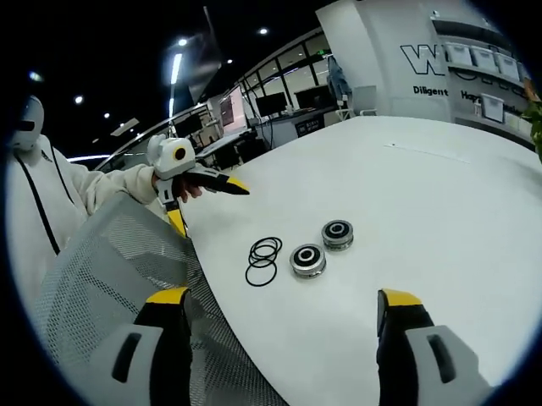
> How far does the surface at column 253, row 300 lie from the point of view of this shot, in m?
0.189 m
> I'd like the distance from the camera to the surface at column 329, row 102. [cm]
225.0 cm
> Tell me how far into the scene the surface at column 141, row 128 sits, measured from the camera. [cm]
392.6 cm
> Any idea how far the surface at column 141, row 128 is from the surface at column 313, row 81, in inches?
199.1 in
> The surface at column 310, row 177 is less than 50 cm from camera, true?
Yes
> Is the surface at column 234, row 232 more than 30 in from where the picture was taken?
No
